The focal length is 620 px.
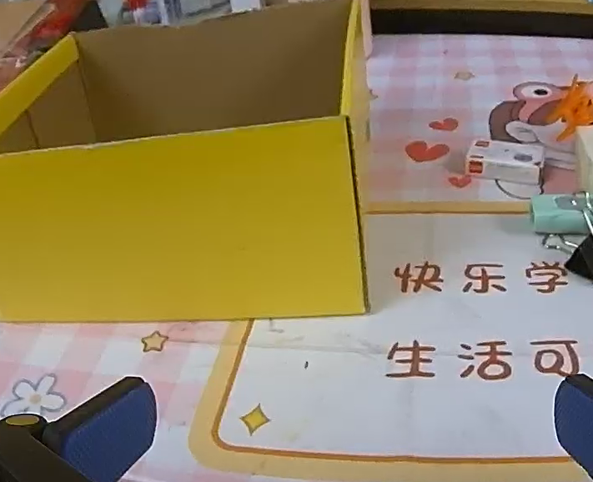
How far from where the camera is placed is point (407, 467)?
251 mm

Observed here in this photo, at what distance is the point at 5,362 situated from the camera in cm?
33.6

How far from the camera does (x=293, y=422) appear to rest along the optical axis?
0.918 feet

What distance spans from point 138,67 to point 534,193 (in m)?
0.315

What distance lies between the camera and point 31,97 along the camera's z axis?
0.405 m

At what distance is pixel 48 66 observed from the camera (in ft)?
1.398

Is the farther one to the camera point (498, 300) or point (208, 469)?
point (498, 300)

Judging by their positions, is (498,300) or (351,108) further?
(498,300)

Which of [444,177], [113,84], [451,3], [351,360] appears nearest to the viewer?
[351,360]

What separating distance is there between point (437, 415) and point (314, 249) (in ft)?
0.325

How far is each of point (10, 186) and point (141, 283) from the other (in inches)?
3.46

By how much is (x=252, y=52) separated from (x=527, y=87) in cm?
25.6

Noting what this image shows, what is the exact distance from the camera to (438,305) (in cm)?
32.6

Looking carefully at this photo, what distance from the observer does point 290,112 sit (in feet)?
1.616

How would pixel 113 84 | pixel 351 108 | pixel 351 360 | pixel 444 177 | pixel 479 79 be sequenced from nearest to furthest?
pixel 351 108
pixel 351 360
pixel 444 177
pixel 113 84
pixel 479 79

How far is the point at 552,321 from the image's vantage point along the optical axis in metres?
0.303

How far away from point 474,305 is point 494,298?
0.012 meters

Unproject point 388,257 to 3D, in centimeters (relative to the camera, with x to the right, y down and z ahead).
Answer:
(5.4, 1.0, 36.4)

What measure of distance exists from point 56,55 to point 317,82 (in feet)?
0.674

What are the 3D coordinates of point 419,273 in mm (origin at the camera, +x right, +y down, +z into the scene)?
(69, 19, 349)

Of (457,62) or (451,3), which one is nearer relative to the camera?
(457,62)

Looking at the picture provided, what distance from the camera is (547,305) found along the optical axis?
31.2 centimetres

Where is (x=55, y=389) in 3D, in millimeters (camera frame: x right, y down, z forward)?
(-132, 80, 315)
